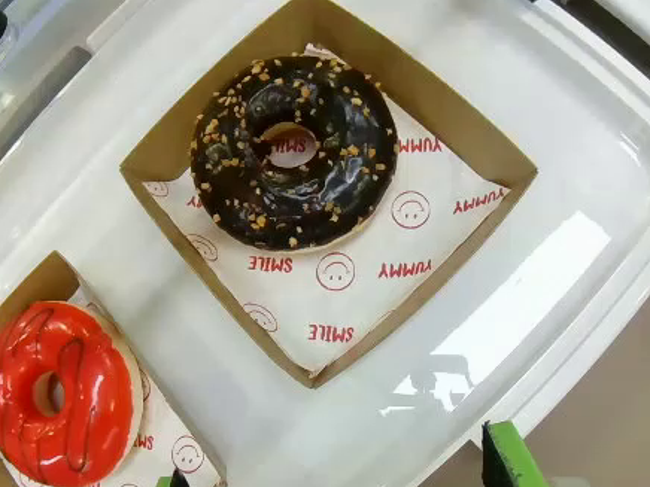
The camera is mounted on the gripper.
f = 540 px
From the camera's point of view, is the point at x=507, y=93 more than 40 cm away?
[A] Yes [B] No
[B] No

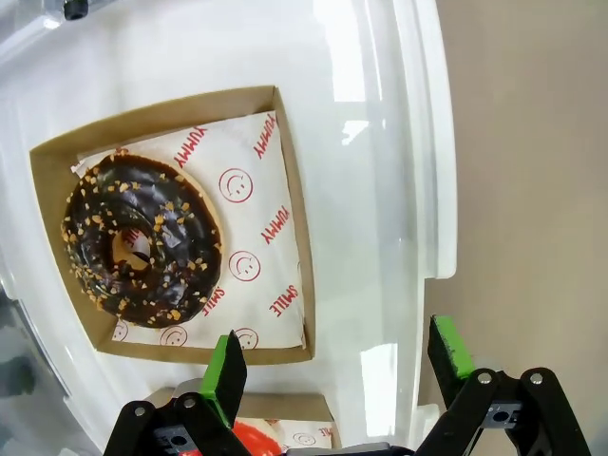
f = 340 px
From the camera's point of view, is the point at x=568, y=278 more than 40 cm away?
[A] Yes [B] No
[B] No

